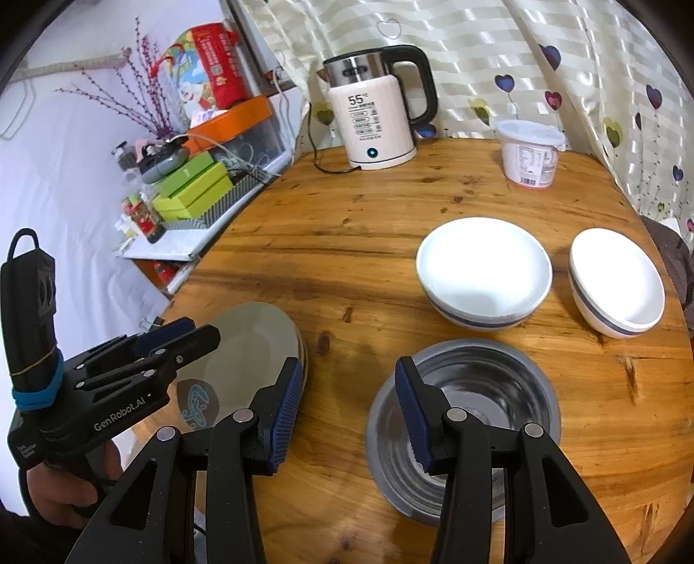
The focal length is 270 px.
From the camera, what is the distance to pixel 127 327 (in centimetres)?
90.5

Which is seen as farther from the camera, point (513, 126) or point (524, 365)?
point (513, 126)

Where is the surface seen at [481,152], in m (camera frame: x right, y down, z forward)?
(0.268, -0.283, 0.428)

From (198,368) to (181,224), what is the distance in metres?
0.514

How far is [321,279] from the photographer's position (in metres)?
0.316

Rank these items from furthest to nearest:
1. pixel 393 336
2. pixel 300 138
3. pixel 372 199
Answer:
pixel 300 138
pixel 372 199
pixel 393 336

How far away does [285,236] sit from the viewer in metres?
0.405

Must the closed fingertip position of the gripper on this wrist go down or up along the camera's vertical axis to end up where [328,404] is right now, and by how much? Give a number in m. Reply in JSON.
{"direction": "down", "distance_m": 0.057}

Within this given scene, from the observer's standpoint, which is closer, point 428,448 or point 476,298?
point 428,448

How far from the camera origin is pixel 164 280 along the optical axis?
0.950 m

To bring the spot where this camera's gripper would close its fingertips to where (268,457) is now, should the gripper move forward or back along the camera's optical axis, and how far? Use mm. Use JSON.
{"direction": "back", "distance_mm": 65}

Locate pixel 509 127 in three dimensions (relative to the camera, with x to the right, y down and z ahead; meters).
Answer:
(0.250, -0.256, 0.291)

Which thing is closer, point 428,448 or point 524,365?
point 428,448

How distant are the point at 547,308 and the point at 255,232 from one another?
448 millimetres

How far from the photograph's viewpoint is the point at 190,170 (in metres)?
0.515

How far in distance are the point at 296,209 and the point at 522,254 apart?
0.372m

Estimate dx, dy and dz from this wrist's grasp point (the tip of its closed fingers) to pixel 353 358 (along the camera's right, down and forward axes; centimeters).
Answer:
(0.6, 2.1, 10.9)

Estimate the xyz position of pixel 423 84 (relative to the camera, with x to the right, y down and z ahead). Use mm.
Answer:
(140, -384, 362)

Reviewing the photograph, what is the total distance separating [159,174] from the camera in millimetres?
497

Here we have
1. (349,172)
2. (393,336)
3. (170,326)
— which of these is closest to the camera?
(170,326)

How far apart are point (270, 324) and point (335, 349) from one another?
0.221ft

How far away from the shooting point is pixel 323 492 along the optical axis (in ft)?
0.545

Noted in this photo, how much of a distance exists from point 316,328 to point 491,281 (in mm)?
177

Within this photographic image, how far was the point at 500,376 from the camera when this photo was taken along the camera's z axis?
0.162 m

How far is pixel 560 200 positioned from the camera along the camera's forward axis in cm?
28.6

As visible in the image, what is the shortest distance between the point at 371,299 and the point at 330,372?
3.44 inches

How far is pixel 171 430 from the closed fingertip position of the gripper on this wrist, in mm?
87
